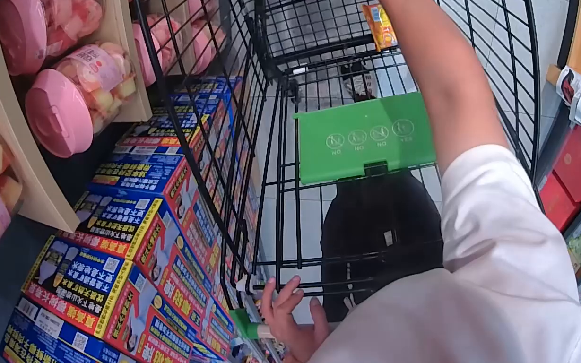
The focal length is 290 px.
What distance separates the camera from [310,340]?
1.244ft

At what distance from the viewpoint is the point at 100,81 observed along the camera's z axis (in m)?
0.36

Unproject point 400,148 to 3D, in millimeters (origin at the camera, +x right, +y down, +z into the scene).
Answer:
(183, -53, 458)

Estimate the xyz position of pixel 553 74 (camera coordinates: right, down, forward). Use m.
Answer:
(1.138, -0.435, 0.803)

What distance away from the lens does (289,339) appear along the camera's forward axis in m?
0.38

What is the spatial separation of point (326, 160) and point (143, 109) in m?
0.37

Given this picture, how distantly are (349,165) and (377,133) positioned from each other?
0.08m

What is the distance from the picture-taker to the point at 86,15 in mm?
332

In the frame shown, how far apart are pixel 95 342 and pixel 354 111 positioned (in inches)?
22.76

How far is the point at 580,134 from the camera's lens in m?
0.78

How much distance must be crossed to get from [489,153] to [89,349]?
0.51 m

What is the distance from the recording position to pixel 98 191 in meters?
0.52

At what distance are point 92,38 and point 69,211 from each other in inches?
12.12

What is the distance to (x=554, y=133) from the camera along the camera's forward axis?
96.6 cm

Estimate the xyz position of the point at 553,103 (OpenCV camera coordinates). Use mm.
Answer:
(1218, -328, 895)

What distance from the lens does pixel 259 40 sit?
2.017ft

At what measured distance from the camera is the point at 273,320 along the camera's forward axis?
39.8 centimetres

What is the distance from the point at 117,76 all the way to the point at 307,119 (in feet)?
1.18
